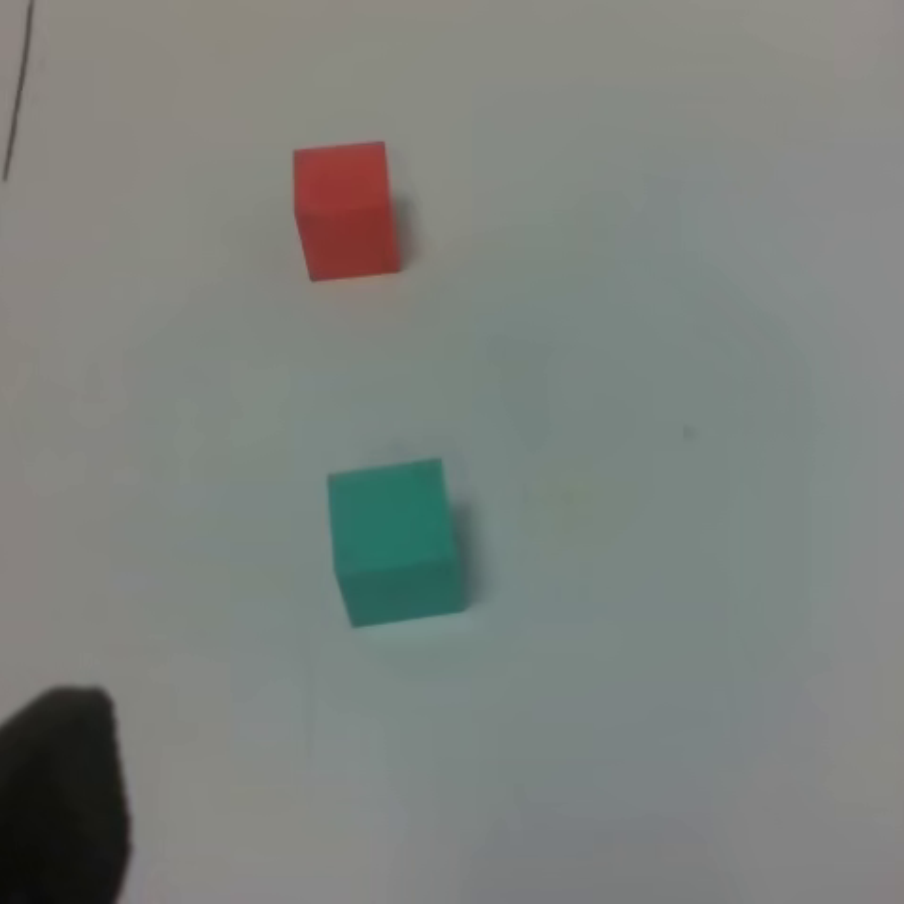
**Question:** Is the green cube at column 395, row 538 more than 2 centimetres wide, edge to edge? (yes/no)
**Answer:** Yes

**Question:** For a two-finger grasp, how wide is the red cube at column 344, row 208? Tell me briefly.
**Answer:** About 4.1 centimetres.

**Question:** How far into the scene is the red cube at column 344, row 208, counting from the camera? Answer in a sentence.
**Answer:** The red cube at column 344, row 208 sits about 47.8 centimetres away.

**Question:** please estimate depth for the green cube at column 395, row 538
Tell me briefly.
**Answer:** Roughly 38.1 centimetres.

